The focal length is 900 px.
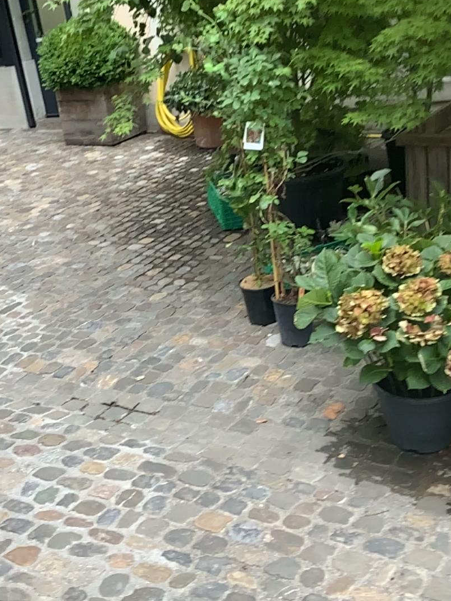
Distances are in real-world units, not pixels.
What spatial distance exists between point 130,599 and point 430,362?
1.14m

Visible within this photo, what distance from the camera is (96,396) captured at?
367cm

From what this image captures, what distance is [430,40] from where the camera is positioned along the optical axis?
3.65 m

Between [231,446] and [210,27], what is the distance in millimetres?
1809

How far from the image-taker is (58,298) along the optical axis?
477cm

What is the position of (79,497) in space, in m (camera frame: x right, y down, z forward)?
(-0.48, 0.64, 2.96)

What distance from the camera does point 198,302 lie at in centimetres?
450

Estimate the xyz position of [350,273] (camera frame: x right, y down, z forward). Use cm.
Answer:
(41, -9, 297)

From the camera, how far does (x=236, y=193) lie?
13.4ft

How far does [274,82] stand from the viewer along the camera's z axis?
366 centimetres

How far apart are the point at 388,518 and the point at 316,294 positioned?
719 millimetres

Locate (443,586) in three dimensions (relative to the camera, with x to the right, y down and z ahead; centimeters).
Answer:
(57, 74, 238)

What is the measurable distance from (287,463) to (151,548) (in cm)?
60

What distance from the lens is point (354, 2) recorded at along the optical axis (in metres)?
3.69

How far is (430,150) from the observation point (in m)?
4.19

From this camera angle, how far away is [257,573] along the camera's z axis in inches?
98.2
